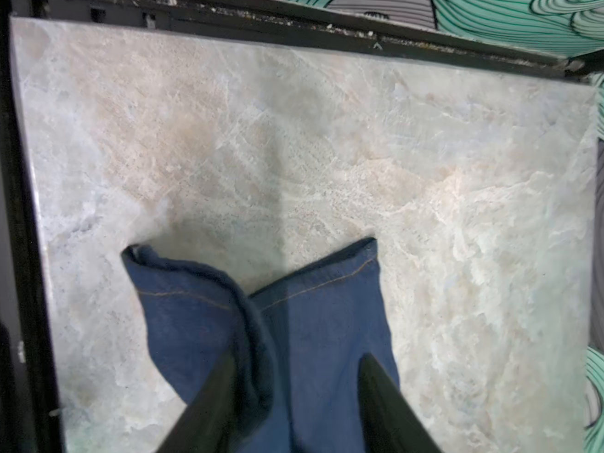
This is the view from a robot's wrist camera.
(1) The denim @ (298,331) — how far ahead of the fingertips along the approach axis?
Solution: 11.0 centimeters
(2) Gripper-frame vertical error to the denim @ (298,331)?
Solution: down by 12.1 centimeters
